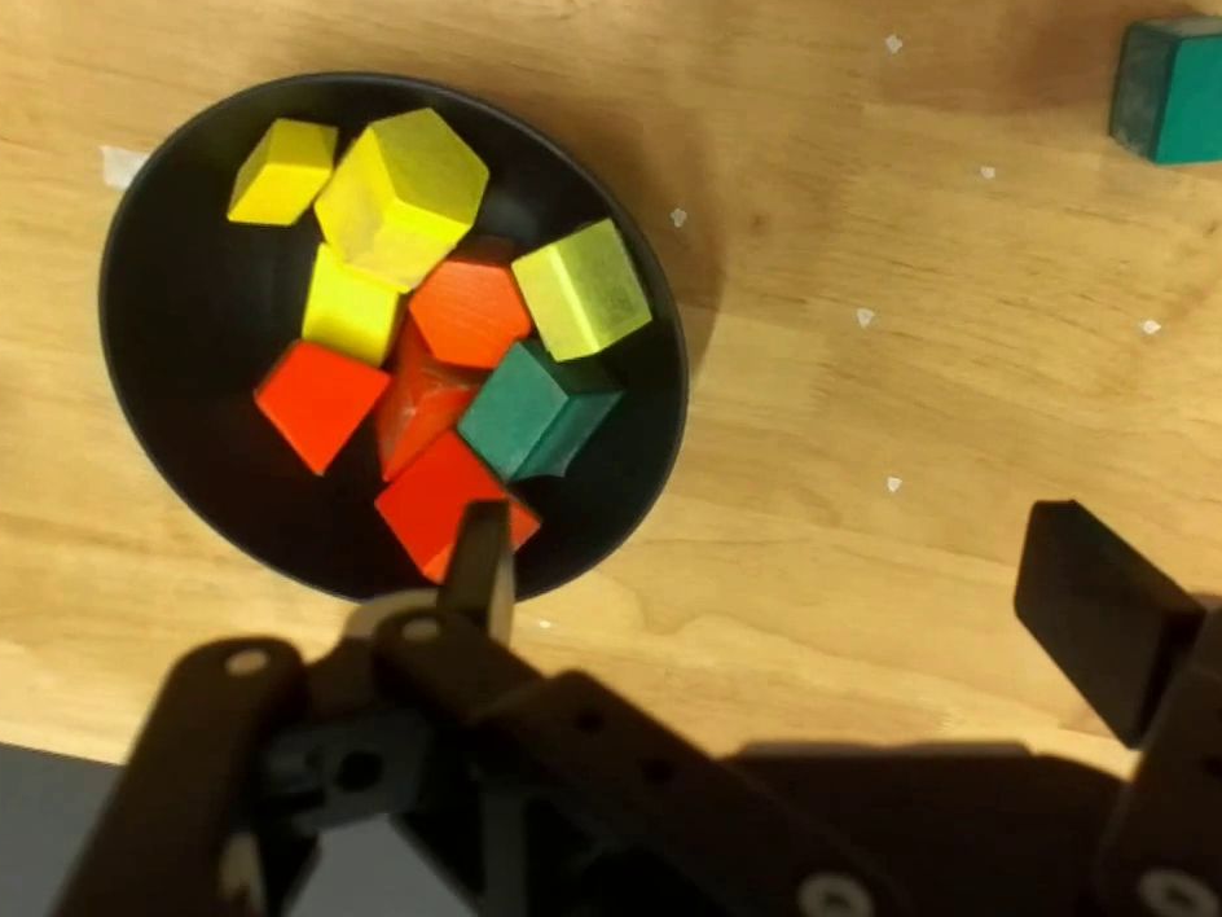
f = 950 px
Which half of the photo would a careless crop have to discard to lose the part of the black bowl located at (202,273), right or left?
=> left
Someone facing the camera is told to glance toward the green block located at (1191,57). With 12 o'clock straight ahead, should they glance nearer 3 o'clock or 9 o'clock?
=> 9 o'clock
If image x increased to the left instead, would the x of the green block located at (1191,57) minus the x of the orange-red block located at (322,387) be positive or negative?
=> negative
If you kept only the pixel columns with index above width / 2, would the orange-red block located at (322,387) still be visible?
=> no
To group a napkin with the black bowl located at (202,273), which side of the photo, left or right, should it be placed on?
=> left
